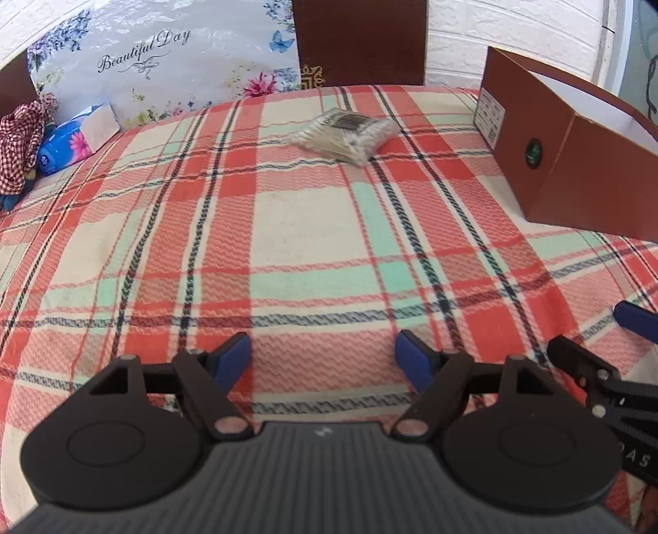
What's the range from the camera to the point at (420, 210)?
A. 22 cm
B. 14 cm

A. 22 cm

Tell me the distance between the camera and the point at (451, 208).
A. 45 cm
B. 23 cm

B. 23 cm

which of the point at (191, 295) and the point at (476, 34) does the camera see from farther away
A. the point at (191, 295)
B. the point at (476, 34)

B. the point at (476, 34)

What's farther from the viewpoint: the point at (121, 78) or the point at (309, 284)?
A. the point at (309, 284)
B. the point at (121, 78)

B. the point at (121, 78)

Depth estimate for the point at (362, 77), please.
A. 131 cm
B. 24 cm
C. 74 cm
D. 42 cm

D. 42 cm

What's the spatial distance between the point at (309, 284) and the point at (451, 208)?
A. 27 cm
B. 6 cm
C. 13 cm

C. 13 cm

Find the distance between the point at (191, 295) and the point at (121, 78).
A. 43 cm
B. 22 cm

A. 43 cm

